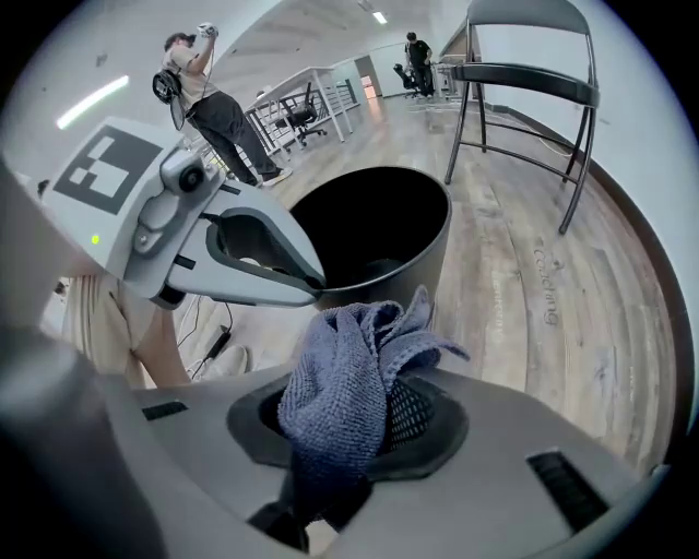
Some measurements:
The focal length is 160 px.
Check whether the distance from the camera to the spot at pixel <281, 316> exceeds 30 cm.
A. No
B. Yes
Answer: B. Yes
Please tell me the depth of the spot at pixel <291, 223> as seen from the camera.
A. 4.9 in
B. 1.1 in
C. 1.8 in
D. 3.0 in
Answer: A. 4.9 in
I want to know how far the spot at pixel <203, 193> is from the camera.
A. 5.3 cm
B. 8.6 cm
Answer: B. 8.6 cm
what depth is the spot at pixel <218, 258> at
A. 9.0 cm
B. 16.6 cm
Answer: A. 9.0 cm
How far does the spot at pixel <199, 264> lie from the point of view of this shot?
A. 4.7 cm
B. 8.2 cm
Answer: B. 8.2 cm
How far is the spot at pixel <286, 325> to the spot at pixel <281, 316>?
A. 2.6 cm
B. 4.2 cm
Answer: B. 4.2 cm
